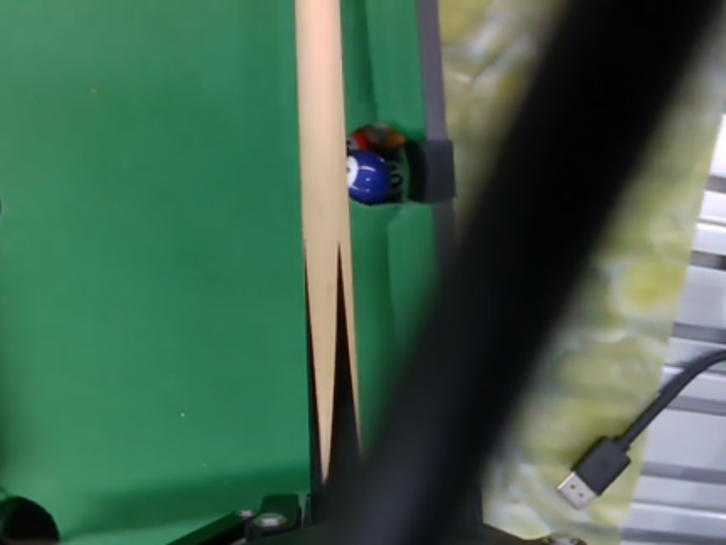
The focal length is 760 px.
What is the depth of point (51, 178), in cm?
31.4
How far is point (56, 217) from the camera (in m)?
0.317
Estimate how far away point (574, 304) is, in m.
0.407
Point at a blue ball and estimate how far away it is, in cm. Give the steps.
Pixel: (366, 168)
Edge pixels: (369, 153), (369, 203)
Size in pixels = 203 − 153 = 50 px
Real size ≈ 2.2 cm
Distance = focal length × real size ÷ size in pixels = 760 × 2.2 ÷ 50 = 33.4 cm
